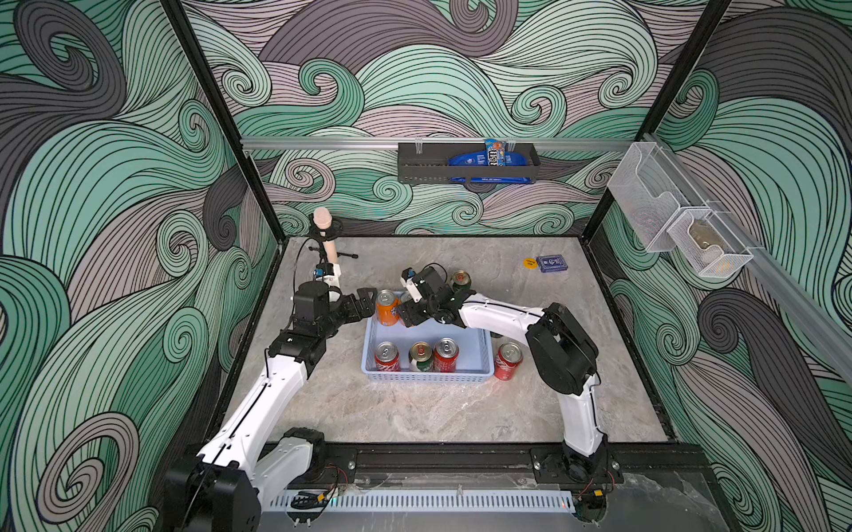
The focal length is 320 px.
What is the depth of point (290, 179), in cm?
109.5
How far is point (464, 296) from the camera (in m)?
0.709
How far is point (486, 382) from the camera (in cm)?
87.2
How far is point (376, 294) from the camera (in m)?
0.788
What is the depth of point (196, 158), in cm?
81.6
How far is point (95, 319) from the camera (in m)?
0.558
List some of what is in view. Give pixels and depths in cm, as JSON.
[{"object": "red cola can", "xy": [387, 354], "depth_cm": 80.9}, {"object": "blue snack packet", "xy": [496, 153], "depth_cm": 91.9}, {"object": "blue playing card box", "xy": [555, 262], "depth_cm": 113.3}]
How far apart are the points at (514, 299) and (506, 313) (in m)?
0.485
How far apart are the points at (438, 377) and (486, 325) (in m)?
0.279
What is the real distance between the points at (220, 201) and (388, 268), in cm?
54.6
